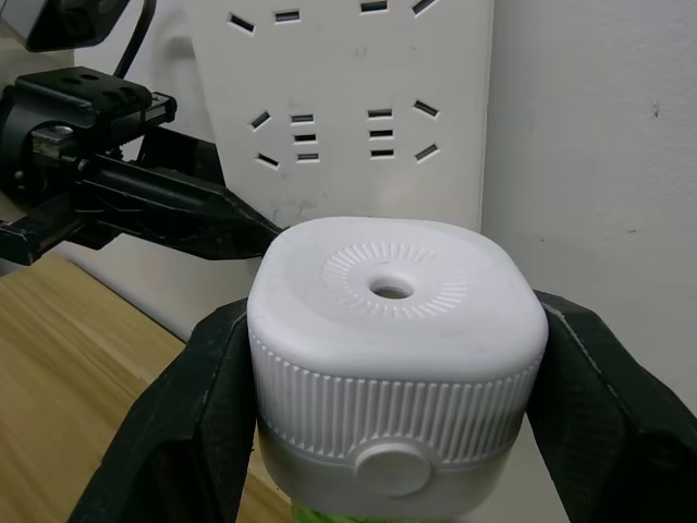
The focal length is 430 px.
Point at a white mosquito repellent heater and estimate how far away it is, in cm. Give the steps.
Position in the image: (398, 331)
Edges: (254, 364), (535, 372)
Size in pixels = sqrt((535 - 254)^2 + (372 - 364)^2) = 281 px
Actual size: about 4.8 cm
Distance = focal length * actual size / size in pixels = 430 * 4.8 / 281 = 7.3 cm
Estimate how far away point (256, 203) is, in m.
0.141
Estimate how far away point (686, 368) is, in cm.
15.0
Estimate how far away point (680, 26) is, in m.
0.110
